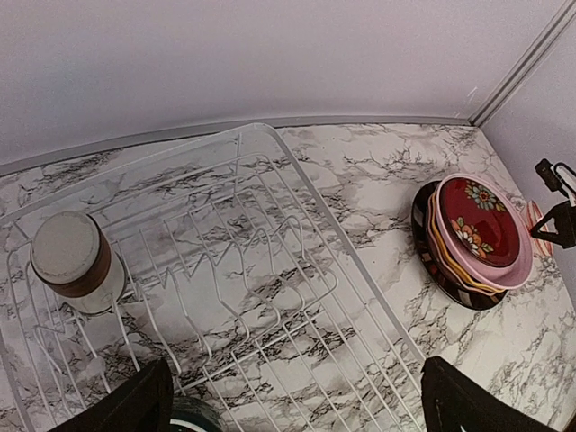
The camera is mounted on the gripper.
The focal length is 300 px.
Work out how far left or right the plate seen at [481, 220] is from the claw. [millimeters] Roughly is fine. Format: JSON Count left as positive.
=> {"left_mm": -284}
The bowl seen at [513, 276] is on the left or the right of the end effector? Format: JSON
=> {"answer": "right"}
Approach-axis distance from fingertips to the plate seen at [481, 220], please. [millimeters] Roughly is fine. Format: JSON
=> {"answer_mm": 309}
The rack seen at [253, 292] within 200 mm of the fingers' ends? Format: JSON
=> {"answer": false}
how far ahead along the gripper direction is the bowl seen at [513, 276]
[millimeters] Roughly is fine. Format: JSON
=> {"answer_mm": 228}
